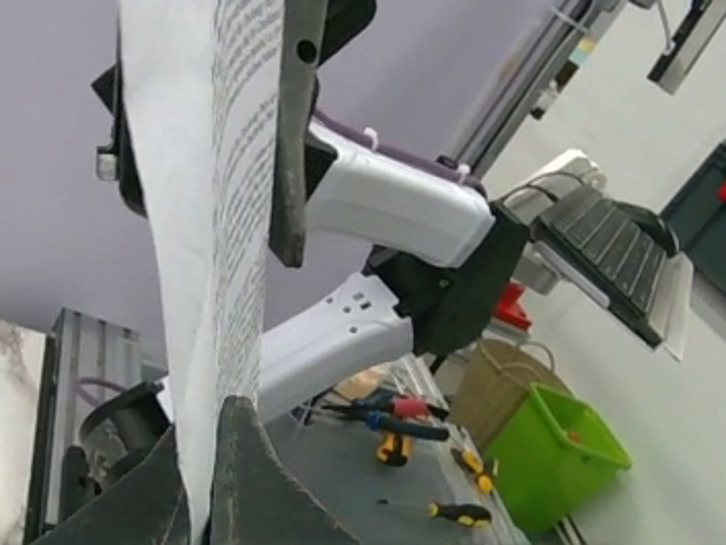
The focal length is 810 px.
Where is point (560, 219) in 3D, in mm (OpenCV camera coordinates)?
(177, -48, 765)

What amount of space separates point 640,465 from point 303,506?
2.783 m

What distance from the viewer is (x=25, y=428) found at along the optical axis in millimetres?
690

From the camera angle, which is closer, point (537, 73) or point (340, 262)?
point (537, 73)

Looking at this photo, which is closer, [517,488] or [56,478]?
[56,478]

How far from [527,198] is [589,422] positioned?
2.124m

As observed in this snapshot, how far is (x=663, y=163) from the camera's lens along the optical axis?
295.1cm

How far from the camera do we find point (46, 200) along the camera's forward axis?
30.79 inches

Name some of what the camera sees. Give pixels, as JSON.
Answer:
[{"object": "files", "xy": [210, 116]}]

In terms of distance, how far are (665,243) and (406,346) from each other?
521 mm

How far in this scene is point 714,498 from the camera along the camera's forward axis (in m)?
2.444

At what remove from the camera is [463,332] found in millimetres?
646

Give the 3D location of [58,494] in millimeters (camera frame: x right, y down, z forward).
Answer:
(-257, 188, 649)

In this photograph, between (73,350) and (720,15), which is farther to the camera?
(73,350)

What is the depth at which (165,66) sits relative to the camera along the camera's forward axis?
8.2 centimetres

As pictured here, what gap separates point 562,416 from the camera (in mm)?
2792

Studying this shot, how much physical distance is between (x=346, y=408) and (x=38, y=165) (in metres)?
0.472

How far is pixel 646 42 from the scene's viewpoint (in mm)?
3179
